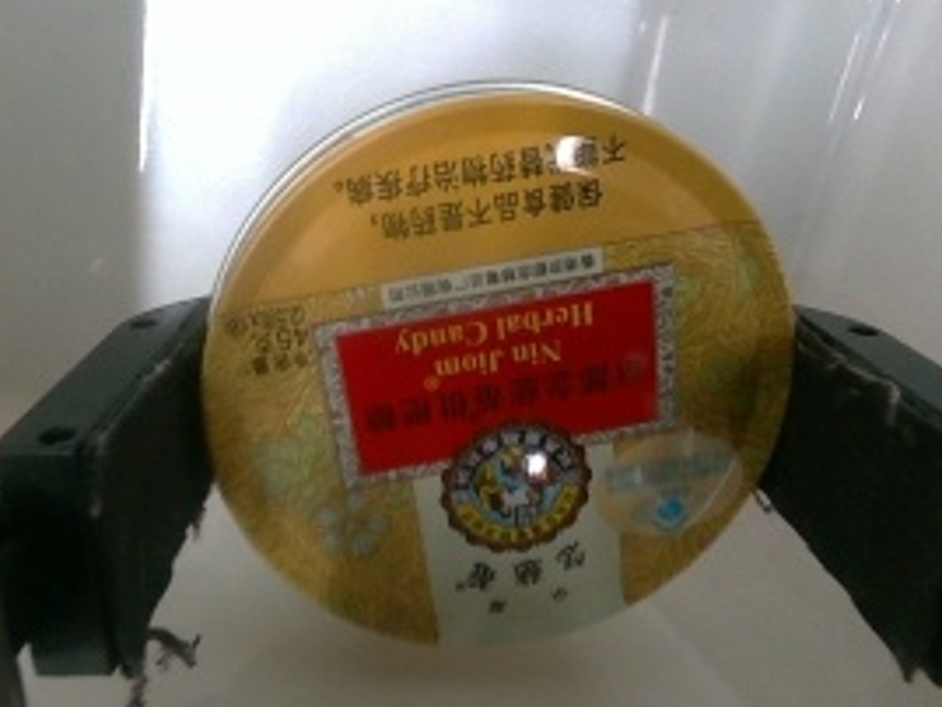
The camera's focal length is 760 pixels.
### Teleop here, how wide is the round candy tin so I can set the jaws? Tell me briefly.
The round candy tin measures 65 millimetres across.

